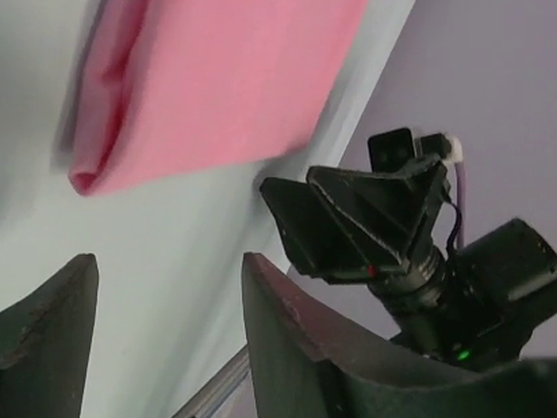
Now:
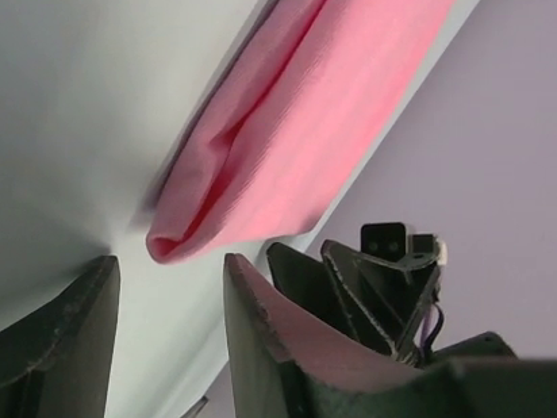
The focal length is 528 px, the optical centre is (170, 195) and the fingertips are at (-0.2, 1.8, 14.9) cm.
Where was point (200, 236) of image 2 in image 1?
[111, 166]
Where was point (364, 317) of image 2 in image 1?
[364, 234]
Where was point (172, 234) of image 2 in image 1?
[87, 168]
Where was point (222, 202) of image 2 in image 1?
[123, 134]
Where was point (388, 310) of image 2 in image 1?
[390, 222]
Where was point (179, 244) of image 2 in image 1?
[96, 176]
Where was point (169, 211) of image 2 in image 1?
[81, 147]
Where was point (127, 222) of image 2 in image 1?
[48, 163]
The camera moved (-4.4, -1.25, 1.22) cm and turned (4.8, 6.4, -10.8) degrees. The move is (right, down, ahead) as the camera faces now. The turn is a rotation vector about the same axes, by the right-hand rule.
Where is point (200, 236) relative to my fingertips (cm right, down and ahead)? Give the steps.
Same point in image 1: (111, 166)
Lens distortion: small
Without the rotation = (111, 166) rotated by (-4.8, -6.4, 10.8) degrees = (53, 194)
Parallax in x = 53 − 200 = -147 px
Pixels from centre = 53 − 170 = -117 px
Depth = (focal length × move right − pixels from centre × move ahead) / parallax = (528 × (-4.4) − (-117) × 1.22) / (-147) = (-2323.2 − (-142.74)) / (-147) = -2180.46 / (-147) = 14.8 cm
Right of the camera = (x − centre x) × depth / focal length = (200 − 170) × 14.8 / 528 = 0.8 cm
Down from the camera = (y − centre y) × depth / focal length = (236 − 195) × 14.8 / 528 = 1.1 cm
From the fingertips = (right, down, depth) − fingertips = (0.8, 1.1, 14.8) − (-0.2, 1.8, 14.9) = (1.0, -0.7, -0.1) cm
Is that point where the fingertips would close? yes
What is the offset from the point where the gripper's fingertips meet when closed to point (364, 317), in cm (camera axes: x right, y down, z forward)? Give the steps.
Same point in image 1: (364, 234)
Lens distortion: small
Without the rotation = (364, 234) rotated by (-4.8, -6.4, 10.8) degrees = (287, 306)
Parallax in x = 287 − 364 = -77 px
Pixels from centre = 287 − 170 = 117 px
Depth = (focal length × move right − pixels from centre × move ahead) / parallax = (528 × (-4.4) − 117 × 1.22) / (-77) = (-2323.2 − 142.74) / (-77) = -2465.94 / (-77) = 32.0 cm
Right of the camera = (x − centre x) × depth / focal length = (364 − 170) × 32.0 / 528 = 11.8 cm
Down from the camera = (y − centre y) × depth / focal length = (317 − 195) × 32.0 / 528 = 7.4 cm
From the fingertips = (right, down, depth) − fingertips = (11.8, 7.4, 32.0) − (-0.2, 1.8, 14.9) = (12.0, 5.6, 17.1) cm
Is that point where the fingertips would close? no
